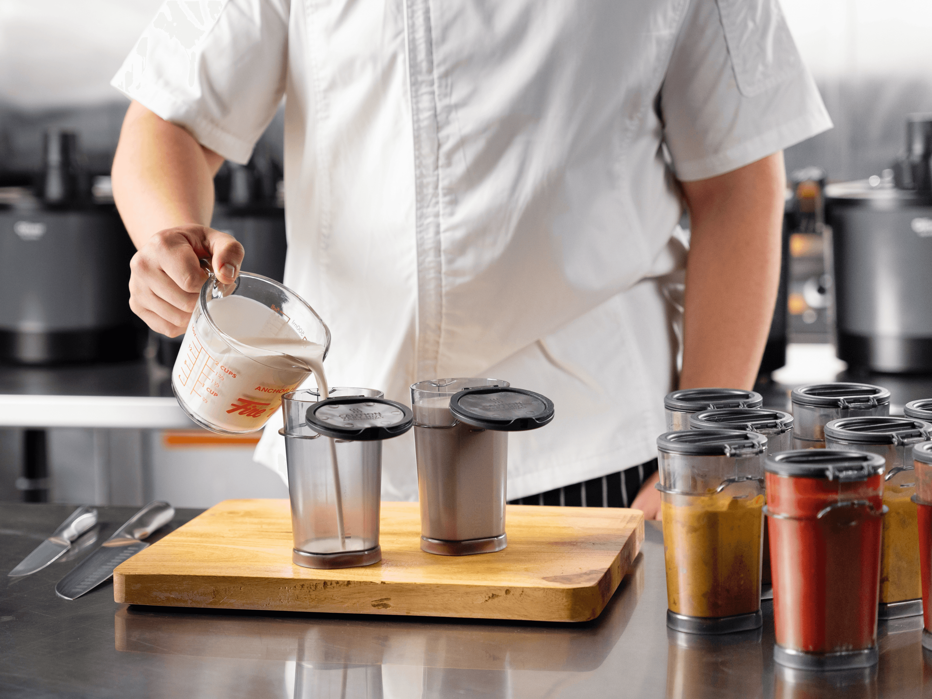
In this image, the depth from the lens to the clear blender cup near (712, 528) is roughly 101.5 cm.
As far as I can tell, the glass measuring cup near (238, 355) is 112.3 cm from the camera.
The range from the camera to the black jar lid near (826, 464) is 94.9 cm.
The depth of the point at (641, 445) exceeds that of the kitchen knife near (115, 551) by 21.5 cm.
